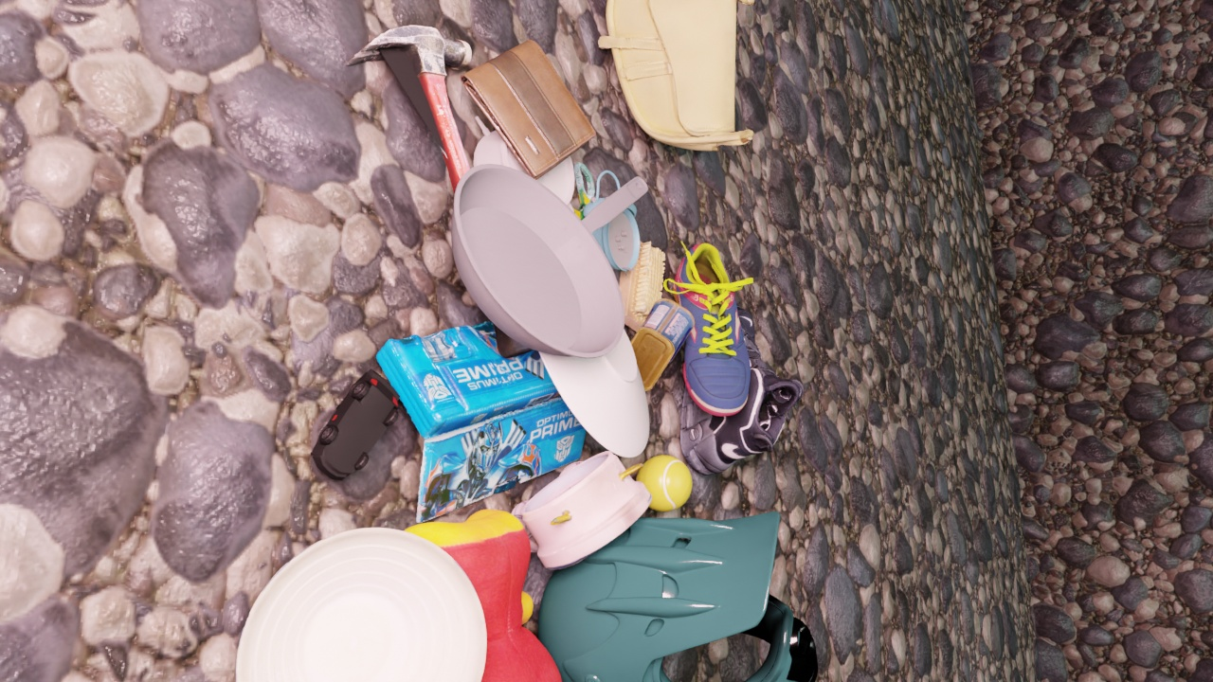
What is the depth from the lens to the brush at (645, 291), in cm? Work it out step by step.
Edge pixels: (665, 255), (624, 316)
Actual span parallel to the image plane: about 9.0 cm
Span in pixels = sqrt((665 - 624)^2 + (316 - 255)^2) = 73 px
Focal length: about 870 px
Distance from the camera = focal length * actual span / span in pixels = 870 * 9.0 / 73 = 107.3 cm
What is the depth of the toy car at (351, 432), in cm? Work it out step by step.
Edge pixels: (387, 380), (324, 475)
Actual span parallel to the image plane: about 9.2 cm
Span in pixels = sqrt((387 - 324)^2 + (475 - 380)^2) = 114 px
Distance from the camera = focal length * actual span / span in pixels = 870 * 9.2 / 114 = 70.2 cm
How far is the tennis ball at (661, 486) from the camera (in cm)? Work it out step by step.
Edge pixels: (635, 478), (692, 478)
Actual span parallel to the image plane: about 6.6 cm
Span in pixels = 692 - 635 = 57 px
Distance from the camera = focal length * actual span / span in pixels = 870 * 6.6 / 57 = 100.7 cm
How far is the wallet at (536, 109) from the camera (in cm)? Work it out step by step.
Edge pixels: (495, 57), (566, 158)
Actual span parallel to the image plane: about 12.3 cm
Span in pixels = sqrt((566 - 495)^2 + (158 - 57)^2) = 123 px
Distance from the camera = focal length * actual span / span in pixels = 870 * 12.3 / 123 = 87.0 cm
